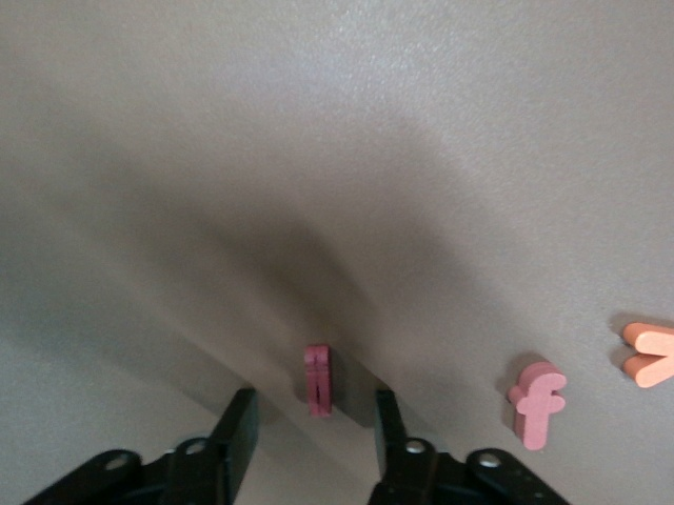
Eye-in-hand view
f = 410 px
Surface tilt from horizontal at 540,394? 6 deg
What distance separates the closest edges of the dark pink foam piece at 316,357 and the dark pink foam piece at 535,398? 6 cm
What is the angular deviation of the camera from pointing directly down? 17 deg
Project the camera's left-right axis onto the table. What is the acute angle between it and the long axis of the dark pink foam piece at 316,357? 87 deg
